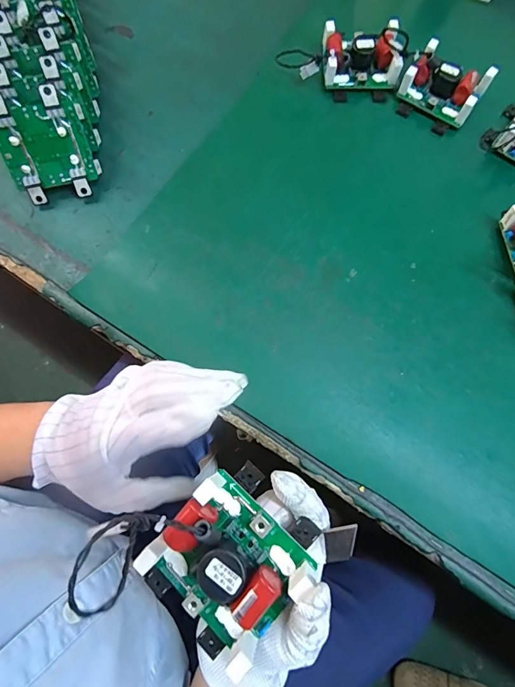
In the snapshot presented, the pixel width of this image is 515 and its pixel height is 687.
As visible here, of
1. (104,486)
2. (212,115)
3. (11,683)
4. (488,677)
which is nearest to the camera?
(11,683)

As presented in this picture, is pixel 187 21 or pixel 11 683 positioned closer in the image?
pixel 11 683

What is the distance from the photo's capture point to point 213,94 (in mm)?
455

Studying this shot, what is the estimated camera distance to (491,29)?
1.580ft

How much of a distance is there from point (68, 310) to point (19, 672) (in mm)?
283

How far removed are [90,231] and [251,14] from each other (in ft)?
1.194

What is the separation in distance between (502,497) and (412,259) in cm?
23.7

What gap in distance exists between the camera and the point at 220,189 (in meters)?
0.418

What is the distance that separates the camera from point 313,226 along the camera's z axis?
0.409m

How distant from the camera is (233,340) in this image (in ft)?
1.200

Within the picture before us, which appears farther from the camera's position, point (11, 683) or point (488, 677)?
point (488, 677)

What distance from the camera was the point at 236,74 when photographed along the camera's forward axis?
46.5cm

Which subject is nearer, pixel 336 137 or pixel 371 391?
pixel 371 391

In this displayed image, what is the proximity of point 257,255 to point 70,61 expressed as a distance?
28.1 centimetres

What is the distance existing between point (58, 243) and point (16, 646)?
0.342 meters

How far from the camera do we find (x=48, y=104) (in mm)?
362

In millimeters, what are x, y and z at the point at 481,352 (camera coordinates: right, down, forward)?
(218, 8, 364)

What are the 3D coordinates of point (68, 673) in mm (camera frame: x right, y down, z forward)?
(-102, 178, 202)

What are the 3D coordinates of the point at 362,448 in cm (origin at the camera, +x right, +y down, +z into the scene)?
(9.4, 9.4, 33.6)

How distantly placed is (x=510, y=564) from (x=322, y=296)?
0.920 ft

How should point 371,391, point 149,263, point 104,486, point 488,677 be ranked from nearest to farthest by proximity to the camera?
point 104,486
point 371,391
point 149,263
point 488,677

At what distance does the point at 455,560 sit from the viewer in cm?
31.3

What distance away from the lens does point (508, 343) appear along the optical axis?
366 millimetres
